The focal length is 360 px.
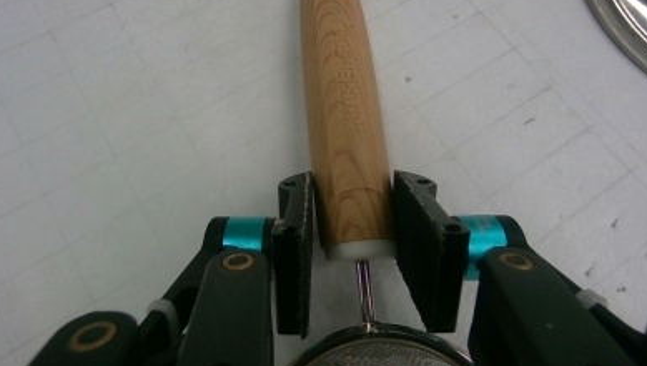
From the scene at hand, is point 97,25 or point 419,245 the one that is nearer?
point 419,245

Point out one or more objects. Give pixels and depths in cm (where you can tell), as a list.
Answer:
- round mesh bowl [375, 365]
- handle [345, 97]: 9.7 cm

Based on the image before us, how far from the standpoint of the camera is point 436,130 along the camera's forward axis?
0.13 m

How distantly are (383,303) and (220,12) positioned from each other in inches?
4.78

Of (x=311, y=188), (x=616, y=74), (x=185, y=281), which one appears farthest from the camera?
(x=616, y=74)

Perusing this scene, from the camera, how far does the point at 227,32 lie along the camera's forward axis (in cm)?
13.7

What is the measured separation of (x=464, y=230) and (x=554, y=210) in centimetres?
7.1

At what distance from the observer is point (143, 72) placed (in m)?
0.13

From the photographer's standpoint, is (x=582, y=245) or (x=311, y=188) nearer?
(x=311, y=188)

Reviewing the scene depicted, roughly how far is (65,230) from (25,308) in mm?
24

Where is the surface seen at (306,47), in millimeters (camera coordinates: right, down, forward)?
(-5, -42, 113)

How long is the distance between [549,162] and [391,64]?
6.5 centimetres

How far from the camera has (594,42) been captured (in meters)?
0.14

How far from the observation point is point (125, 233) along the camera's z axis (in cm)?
11.2

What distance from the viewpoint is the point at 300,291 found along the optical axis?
6.8 cm

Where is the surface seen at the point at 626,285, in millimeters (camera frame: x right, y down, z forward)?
(94, 32, 113)

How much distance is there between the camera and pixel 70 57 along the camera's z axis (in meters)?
0.13

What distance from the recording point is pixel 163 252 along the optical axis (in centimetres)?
11.0
